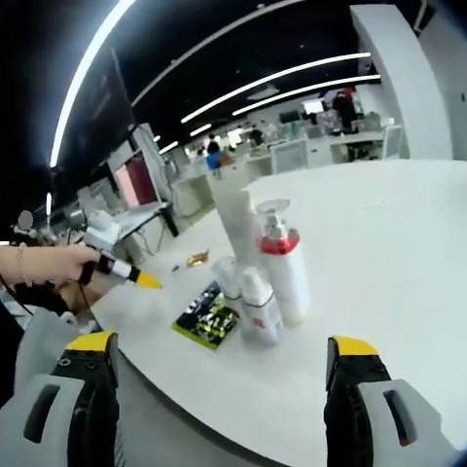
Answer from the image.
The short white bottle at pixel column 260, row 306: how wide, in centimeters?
About 3.7 cm

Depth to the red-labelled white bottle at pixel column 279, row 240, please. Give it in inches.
About 8.2 in

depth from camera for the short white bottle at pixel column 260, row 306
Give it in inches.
About 8.2 in

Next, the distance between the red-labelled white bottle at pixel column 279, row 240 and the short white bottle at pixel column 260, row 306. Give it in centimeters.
About 7.3 cm

